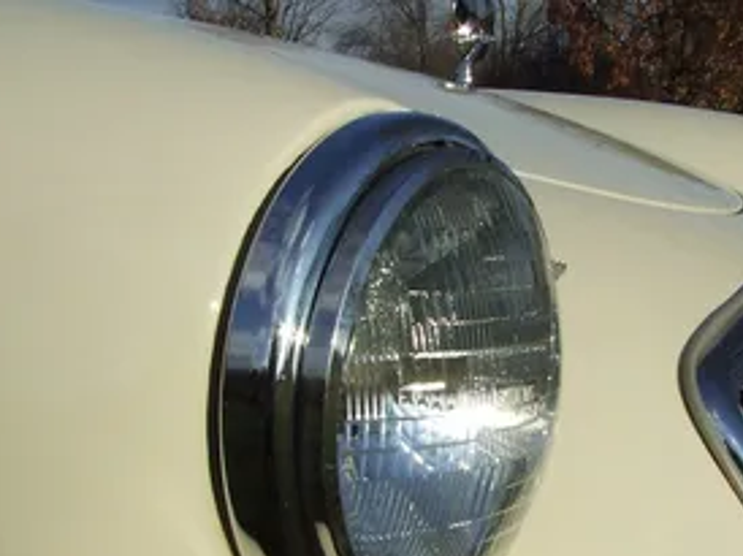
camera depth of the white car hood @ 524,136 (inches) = 72.9
